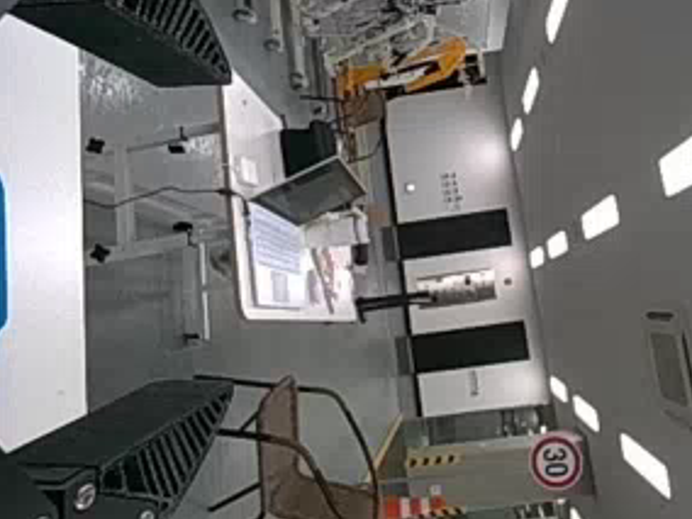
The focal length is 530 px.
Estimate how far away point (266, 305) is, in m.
1.211
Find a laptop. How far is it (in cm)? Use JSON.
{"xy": [320, 188], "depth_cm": 133.1}
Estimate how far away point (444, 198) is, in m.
8.927
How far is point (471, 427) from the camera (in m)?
9.632
